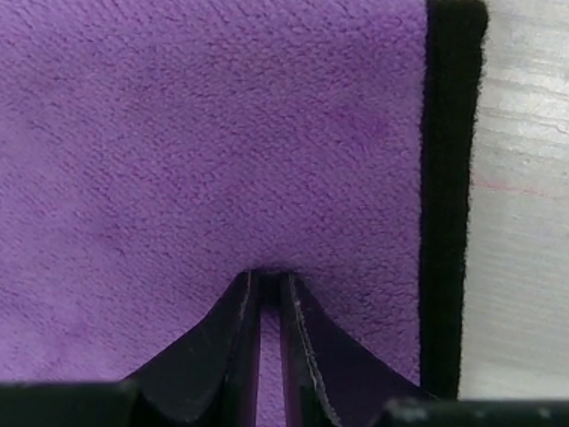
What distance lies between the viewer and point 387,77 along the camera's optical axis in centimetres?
12.3

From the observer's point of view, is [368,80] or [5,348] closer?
[368,80]

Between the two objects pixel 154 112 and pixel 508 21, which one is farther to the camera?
pixel 154 112

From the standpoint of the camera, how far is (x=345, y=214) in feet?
0.46

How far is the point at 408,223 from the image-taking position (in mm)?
139

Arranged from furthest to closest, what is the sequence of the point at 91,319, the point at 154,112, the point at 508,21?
the point at 91,319 > the point at 154,112 > the point at 508,21

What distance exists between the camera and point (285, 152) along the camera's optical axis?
0.14 meters

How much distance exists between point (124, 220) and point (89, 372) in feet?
0.18

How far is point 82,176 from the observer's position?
0.475 ft

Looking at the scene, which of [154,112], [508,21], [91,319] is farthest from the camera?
[91,319]

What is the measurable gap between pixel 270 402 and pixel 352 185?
7.7cm

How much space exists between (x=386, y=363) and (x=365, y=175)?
5.5 centimetres

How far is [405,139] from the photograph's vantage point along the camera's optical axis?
12.9 cm

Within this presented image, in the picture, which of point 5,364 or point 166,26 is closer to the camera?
point 166,26

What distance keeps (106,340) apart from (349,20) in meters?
0.11

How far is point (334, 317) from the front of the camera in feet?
0.36

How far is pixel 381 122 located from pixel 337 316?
44mm

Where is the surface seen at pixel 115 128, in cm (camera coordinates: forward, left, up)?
(13.7, 4.0, 2.0)

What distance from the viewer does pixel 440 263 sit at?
0.467 ft

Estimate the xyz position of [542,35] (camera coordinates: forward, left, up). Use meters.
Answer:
(0.114, -0.050, 0.034)

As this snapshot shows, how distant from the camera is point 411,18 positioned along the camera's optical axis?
0.380 ft

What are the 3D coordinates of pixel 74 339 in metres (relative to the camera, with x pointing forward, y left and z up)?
(0.169, 0.061, -0.036)

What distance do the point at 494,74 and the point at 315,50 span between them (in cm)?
3.6
